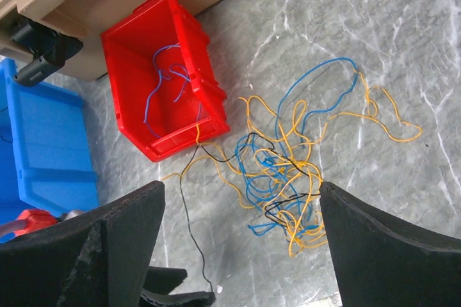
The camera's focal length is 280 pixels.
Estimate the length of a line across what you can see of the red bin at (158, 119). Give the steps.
Actual span ~ 12.9 cm
Edge pixels: (112, 93), (210, 63)
Span in the image = sqrt((210 - 112)**2 + (93 - 63)**2) = 102 px
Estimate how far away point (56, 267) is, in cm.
6.8
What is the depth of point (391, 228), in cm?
8.2
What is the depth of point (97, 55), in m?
0.40
